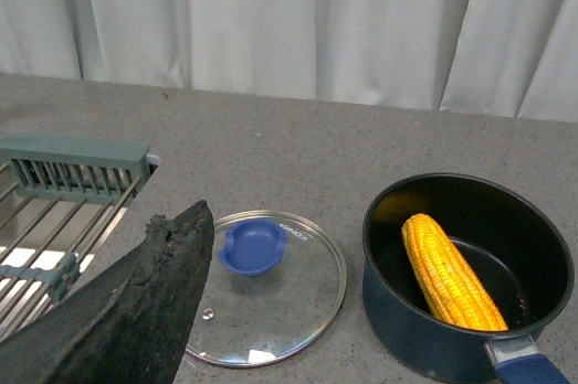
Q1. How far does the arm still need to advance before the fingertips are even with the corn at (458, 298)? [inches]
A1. 6.0

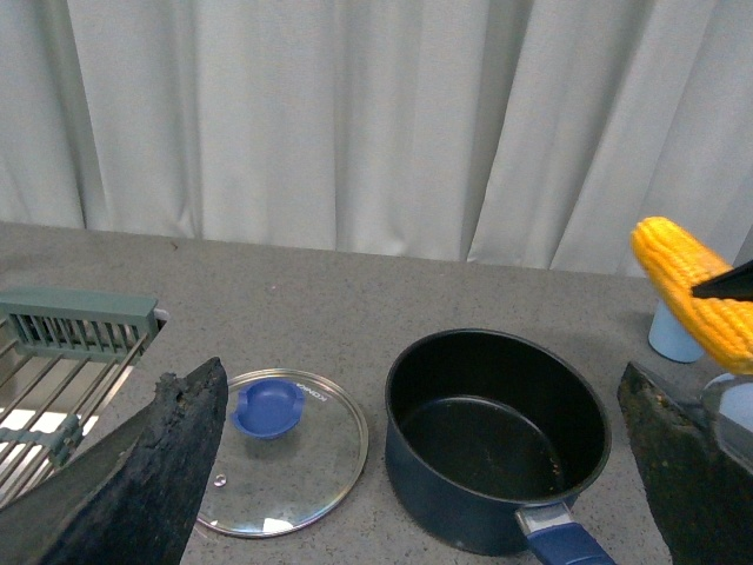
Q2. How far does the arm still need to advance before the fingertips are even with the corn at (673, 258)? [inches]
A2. 8.7

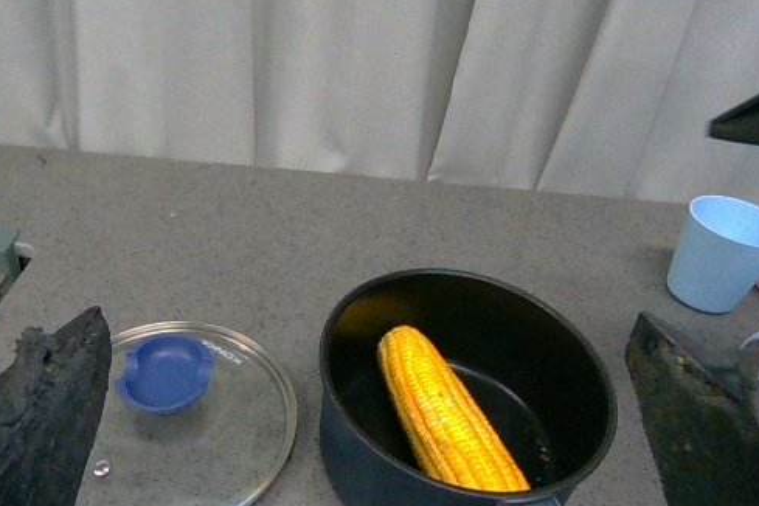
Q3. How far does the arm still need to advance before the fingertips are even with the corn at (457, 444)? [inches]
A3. 6.0

